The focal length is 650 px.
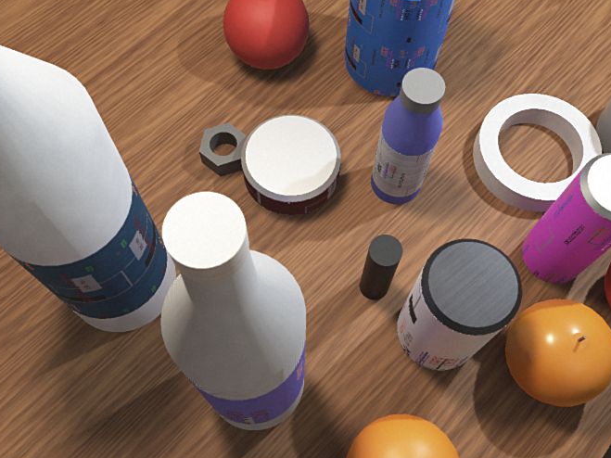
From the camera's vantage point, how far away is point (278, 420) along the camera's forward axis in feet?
1.590

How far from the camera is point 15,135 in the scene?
29.8 cm

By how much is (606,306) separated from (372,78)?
0.931 feet

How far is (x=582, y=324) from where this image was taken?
1.508ft

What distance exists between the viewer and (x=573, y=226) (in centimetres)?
46.1

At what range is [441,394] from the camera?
0.511m

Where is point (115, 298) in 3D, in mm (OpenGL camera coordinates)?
(-133, -48, -458)

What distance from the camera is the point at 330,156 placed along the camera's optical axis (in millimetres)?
555

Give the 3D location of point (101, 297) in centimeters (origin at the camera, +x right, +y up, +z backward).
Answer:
(-13.9, -4.6, -44.8)

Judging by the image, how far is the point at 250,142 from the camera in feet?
1.835

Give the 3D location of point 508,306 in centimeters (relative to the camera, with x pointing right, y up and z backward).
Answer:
(12.9, -4.9, -41.3)

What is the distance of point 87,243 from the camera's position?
1.235ft

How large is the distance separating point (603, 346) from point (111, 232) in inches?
13.41

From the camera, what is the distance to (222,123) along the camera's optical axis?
607mm
